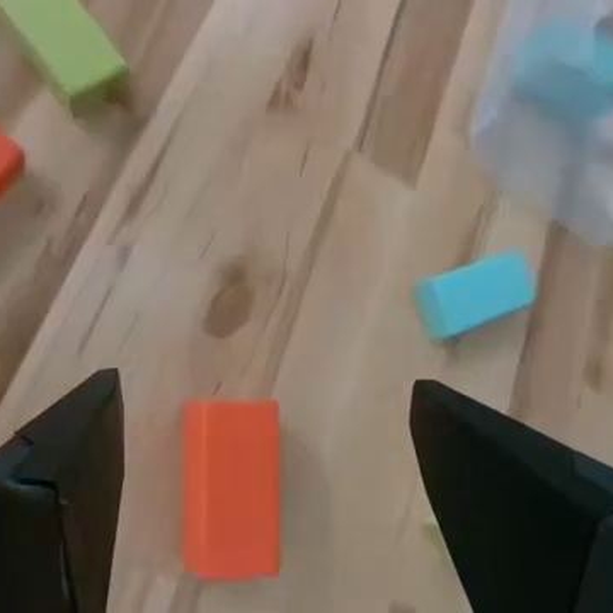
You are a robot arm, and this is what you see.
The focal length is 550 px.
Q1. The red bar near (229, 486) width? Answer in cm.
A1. 3.7

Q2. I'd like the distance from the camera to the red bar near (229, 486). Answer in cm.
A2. 19.5

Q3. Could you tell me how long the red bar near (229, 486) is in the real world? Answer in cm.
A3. 6.1

